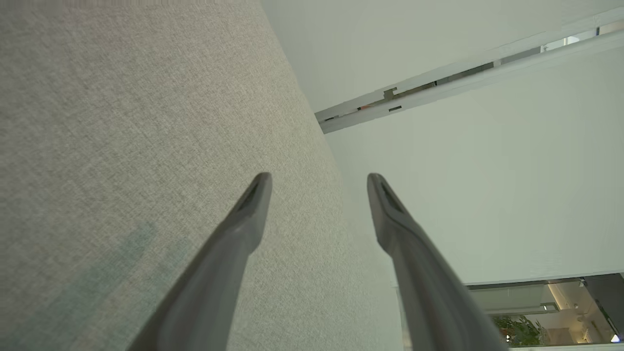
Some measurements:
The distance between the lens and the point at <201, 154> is 17.0 cm.
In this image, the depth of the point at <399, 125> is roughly 69.1 cm.
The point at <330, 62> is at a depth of 62.2 cm.
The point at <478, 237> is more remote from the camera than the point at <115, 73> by 74.6 cm.
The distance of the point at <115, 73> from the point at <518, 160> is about 91.0 cm.
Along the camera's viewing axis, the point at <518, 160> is 68.3 cm out.
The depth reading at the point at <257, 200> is 8.4 cm.
